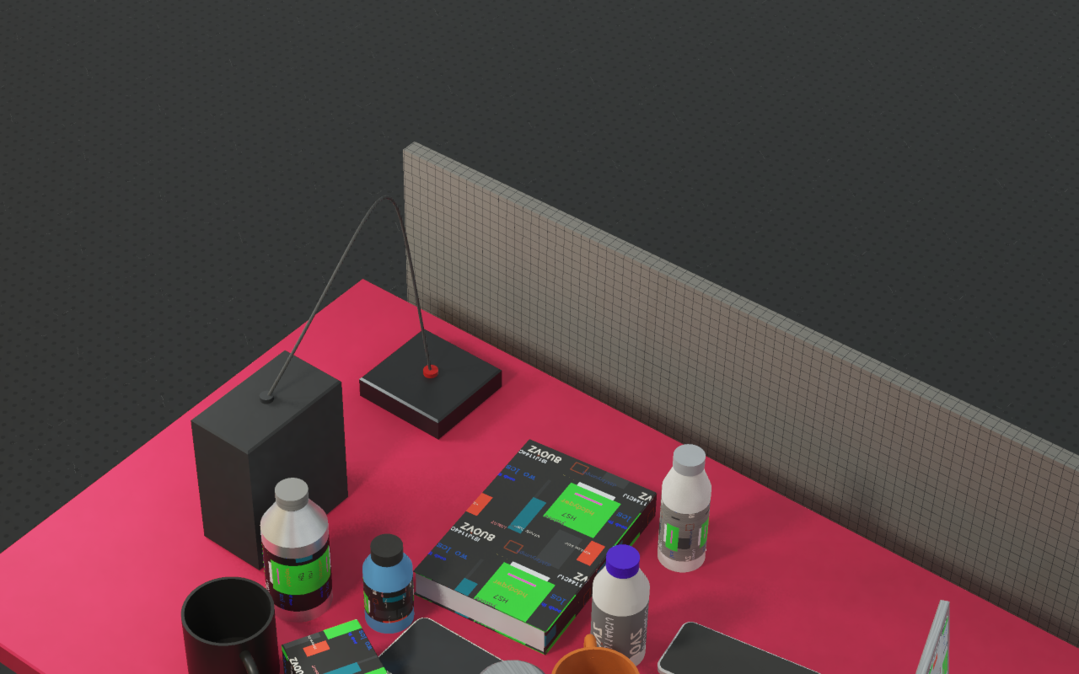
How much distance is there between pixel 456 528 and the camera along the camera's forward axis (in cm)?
213.5

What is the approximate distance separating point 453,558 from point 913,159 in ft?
6.558

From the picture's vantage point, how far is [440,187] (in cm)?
244.4

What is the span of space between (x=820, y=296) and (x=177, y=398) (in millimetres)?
1043

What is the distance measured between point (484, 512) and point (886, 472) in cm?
41.5

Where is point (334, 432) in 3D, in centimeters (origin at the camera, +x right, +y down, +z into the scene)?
(-19.7, 9.2, 213.6)

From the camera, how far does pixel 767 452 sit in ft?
7.673

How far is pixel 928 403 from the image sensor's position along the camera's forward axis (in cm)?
215.4

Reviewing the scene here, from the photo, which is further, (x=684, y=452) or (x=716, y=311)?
(x=716, y=311)

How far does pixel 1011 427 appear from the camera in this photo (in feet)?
6.969

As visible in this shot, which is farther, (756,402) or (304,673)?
(756,402)

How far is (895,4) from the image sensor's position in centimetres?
427.3

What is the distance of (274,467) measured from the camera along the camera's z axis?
207.6cm

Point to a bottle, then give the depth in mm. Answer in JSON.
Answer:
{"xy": [684, 511], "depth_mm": 2086}

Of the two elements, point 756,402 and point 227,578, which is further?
point 756,402

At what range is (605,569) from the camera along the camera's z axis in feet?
6.544

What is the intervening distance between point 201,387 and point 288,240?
38.0 cm

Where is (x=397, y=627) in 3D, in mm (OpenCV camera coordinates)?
(-132, 271, 2071)
